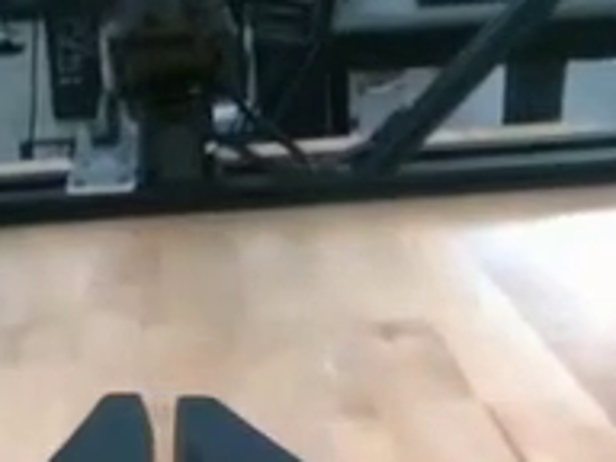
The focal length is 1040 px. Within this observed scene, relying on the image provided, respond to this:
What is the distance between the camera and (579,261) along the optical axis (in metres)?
0.661

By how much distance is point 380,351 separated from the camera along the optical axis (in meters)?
0.547

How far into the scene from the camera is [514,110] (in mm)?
1025

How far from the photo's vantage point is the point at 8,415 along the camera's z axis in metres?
0.479

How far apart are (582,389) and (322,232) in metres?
0.249

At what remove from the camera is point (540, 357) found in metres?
0.540

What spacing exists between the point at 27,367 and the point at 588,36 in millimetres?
776

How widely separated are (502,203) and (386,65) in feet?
1.482

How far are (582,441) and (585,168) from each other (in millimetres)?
369

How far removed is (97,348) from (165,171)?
0.783ft

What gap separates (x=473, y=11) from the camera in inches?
46.27

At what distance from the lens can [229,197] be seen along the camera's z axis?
76.2 centimetres

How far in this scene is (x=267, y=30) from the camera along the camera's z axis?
595 mm

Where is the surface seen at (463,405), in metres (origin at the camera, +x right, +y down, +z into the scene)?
(0.067, 0.079, 0.493)

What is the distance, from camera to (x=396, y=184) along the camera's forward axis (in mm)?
780

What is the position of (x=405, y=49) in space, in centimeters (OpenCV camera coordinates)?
(9.7, -19.4, 117.6)

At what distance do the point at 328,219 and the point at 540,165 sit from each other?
0.163 m

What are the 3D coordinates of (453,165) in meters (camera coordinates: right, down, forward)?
(0.100, -0.047, 0.798)
